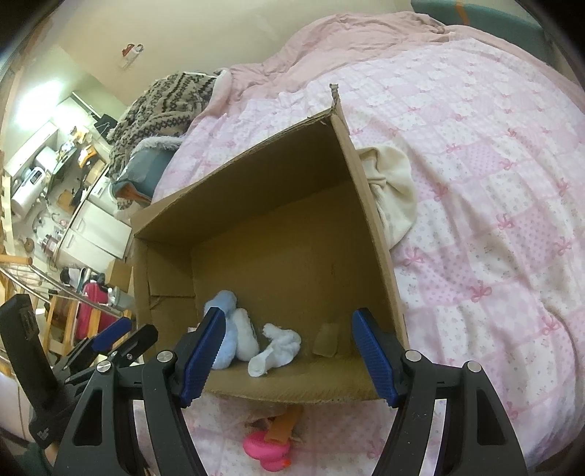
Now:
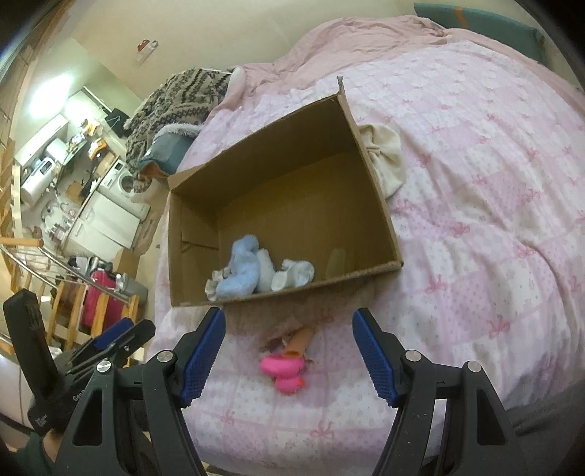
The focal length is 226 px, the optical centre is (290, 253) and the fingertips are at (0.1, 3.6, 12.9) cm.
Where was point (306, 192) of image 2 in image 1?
[292, 238]
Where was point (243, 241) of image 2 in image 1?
[217, 299]
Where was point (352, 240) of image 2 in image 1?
[348, 305]
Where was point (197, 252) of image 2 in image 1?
[170, 304]
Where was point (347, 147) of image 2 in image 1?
[344, 179]
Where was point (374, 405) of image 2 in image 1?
out of view
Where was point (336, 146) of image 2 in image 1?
[332, 176]
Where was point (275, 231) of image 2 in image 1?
[255, 286]
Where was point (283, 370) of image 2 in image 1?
[267, 456]
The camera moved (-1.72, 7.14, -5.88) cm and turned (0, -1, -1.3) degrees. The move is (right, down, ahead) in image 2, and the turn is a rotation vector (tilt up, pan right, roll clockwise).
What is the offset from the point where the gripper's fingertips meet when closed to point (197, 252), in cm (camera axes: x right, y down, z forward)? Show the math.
In image 1: (170, 304)
Lens distortion: too large to triangulate
Depth by eye: about 34.3 cm
Right of the camera: about -15.0 cm
Down from the camera: about -0.3 cm
Offset = (right, down, depth) - fingertips = (-15.0, -0.3, 34.3) - (0.1, 3.6, 12.9) = (-15.1, -3.9, 21.4) cm
Would the fingertips close on that exact spot? no
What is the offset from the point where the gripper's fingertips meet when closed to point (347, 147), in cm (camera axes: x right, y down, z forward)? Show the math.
In image 1: (344, 179)
Lens distortion: too large to triangulate
Depth by eye: about 28.1 cm
Right of the camera: about 7.9 cm
Down from the camera: about -14.8 cm
Offset = (right, down, depth) - fingertips = (7.9, -14.8, 28.1) - (0.1, 3.6, 12.9) = (7.8, -18.4, 15.2) cm
Would the fingertips close on that exact spot? no
